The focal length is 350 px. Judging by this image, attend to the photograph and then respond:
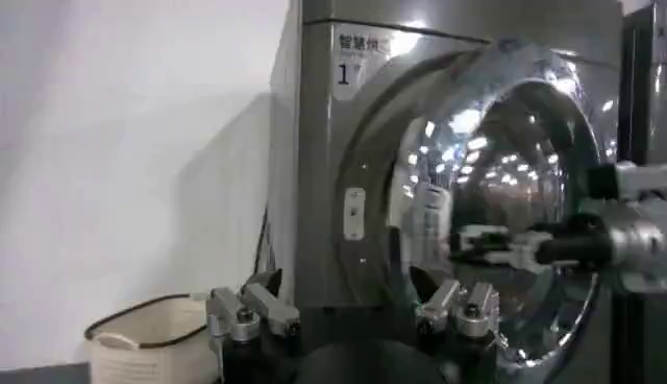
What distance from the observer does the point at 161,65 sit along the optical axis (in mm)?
1132

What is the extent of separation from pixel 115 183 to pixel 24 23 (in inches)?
20.86

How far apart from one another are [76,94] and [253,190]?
0.613 meters

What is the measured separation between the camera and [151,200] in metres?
1.110

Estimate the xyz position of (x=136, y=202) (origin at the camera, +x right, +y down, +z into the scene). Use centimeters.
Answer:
(-63.6, 2.1, 109.7)

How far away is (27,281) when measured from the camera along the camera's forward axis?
3.302 feet

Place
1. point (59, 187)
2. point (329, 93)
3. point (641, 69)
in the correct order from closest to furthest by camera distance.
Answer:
point (329, 93), point (641, 69), point (59, 187)

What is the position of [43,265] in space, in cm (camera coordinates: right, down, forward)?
(-86.9, 20.6, 101.8)

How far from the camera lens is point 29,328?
1005 millimetres

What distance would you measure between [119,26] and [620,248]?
1385 millimetres

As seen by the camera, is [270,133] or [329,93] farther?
[270,133]

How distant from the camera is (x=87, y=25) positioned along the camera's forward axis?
42.20 inches

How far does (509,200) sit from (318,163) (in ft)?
1.202

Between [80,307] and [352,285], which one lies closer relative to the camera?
[352,285]

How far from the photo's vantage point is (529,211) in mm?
637

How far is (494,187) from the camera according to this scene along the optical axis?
0.636 metres

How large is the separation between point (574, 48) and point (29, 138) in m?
1.437

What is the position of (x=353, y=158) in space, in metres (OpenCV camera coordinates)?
(0.031, -0.062, 0.555)

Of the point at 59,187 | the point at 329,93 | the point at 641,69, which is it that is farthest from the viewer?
the point at 59,187

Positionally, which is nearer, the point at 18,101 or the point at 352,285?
the point at 352,285

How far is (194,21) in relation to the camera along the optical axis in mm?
1169

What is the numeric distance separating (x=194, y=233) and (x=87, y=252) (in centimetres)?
31.3

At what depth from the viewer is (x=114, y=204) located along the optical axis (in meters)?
1.077
